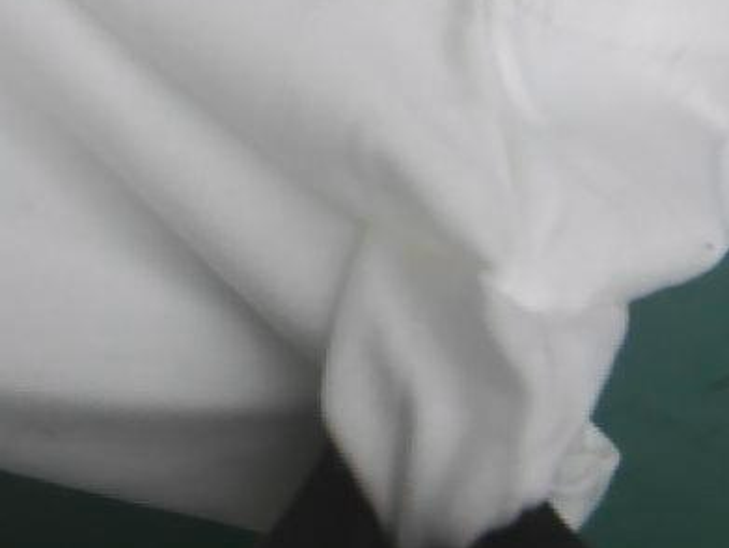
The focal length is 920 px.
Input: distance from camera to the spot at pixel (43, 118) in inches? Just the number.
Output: 6.1
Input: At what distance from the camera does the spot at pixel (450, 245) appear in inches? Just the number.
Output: 5.9
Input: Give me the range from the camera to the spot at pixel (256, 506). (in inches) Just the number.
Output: 6.7
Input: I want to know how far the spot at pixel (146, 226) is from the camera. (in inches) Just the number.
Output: 6.2
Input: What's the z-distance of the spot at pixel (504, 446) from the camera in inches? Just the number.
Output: 4.0
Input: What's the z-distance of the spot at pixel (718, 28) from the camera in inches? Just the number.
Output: 6.5
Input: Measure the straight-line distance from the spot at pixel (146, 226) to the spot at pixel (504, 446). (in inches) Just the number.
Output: 3.2
